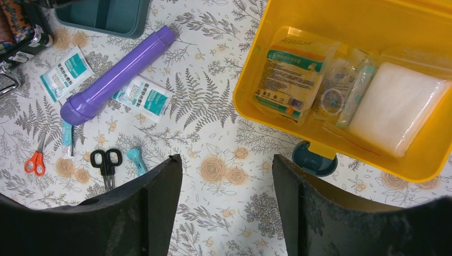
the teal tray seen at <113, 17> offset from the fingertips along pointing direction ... 0.325 m
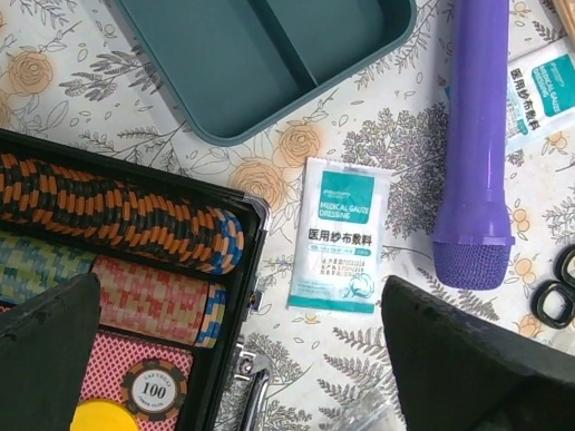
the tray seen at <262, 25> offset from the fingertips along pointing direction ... 0.214 m
